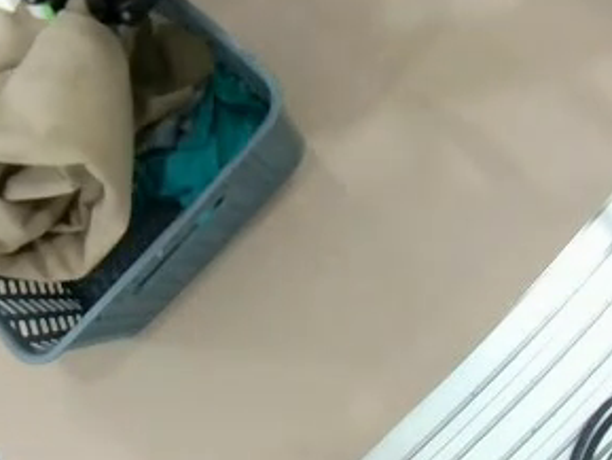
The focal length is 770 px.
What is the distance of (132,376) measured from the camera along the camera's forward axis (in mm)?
542

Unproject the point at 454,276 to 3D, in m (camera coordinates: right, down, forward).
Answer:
(0.100, 0.030, 0.508)

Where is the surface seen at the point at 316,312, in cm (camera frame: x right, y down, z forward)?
(0.8, 5.6, 52.4)

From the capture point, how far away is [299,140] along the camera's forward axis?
50.6 cm

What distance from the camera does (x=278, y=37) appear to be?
0.547 meters

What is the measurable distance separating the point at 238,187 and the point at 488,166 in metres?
0.176

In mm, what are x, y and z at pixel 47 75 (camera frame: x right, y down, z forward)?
(-119, -73, 339)

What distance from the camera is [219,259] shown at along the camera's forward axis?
0.539 meters

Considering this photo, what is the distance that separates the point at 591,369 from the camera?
54.3 cm

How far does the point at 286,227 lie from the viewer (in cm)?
53.3

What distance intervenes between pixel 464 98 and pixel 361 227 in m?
0.114

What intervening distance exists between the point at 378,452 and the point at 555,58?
0.982 ft

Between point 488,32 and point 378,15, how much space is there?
0.079 meters

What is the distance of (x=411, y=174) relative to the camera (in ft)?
1.704

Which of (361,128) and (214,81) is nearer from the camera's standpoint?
(214,81)

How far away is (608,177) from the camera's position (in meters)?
0.494

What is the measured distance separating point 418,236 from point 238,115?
14.4cm

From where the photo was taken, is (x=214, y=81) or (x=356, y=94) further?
(x=356, y=94)

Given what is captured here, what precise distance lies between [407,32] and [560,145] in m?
0.131

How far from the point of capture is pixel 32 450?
0.540m
